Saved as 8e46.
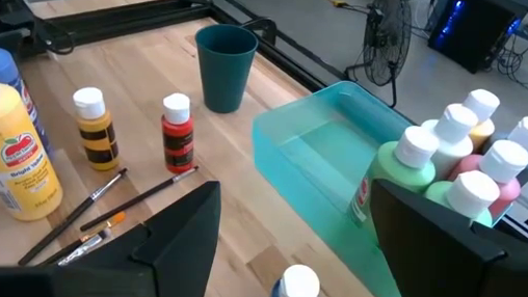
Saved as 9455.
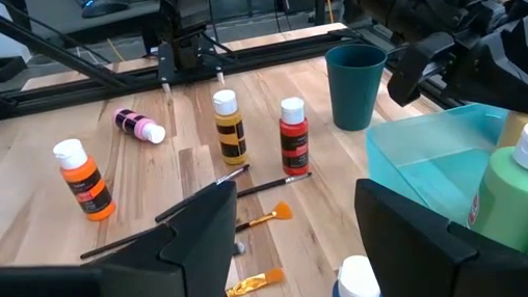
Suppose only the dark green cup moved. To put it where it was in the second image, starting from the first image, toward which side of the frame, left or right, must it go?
Right

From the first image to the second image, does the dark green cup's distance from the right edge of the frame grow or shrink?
Shrink

